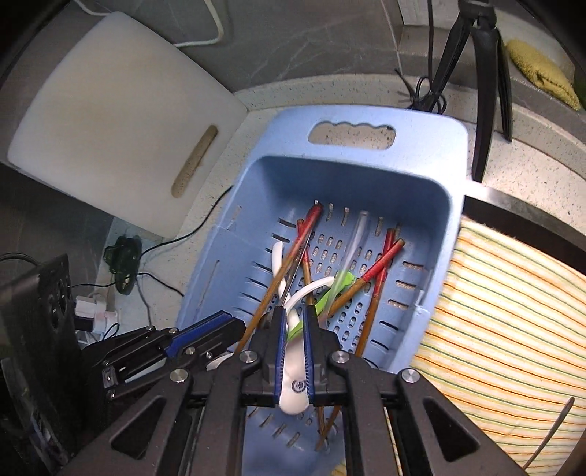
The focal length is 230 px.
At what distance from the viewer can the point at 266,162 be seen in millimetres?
194

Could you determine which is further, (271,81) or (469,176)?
(271,81)

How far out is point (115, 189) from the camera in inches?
9.45

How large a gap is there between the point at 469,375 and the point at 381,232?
14.7cm

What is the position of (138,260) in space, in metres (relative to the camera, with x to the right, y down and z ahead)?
(-0.327, 0.012, 0.393)

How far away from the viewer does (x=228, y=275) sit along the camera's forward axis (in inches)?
8.40

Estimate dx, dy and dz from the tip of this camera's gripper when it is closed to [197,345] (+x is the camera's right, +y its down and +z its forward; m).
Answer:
(-0.063, 0.022, -0.001)

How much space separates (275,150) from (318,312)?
14.5 cm

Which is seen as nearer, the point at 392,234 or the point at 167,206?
the point at 392,234

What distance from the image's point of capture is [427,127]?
0.406 ft

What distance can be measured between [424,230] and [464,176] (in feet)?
0.222

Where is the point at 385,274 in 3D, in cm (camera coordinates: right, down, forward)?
(7.8, 1.7, 18.1)

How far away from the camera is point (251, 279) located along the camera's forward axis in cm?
23.8

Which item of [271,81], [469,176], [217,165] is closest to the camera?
[469,176]

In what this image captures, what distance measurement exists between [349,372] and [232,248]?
0.544 feet

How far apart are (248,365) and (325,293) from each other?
5.06 inches

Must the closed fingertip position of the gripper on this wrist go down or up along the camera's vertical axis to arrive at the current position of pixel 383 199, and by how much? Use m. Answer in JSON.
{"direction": "up", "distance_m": 0.080}

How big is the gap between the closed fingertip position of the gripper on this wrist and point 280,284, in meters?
0.088

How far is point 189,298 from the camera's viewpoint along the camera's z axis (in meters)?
0.186

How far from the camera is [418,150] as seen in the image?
12.4 centimetres

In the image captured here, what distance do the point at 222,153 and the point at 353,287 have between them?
0.323 meters

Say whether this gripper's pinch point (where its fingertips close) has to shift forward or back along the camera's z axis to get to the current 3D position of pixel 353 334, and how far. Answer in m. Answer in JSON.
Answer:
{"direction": "forward", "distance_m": 0.054}

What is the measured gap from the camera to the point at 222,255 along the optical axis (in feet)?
0.662

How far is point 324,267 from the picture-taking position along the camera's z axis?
8.45 inches

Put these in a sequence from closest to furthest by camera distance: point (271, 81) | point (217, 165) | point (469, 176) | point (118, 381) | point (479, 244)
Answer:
point (118, 381)
point (479, 244)
point (469, 176)
point (271, 81)
point (217, 165)

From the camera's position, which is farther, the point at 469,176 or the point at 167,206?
the point at 167,206

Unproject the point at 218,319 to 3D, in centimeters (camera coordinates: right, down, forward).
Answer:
(-5.6, 4.8, 15.7)
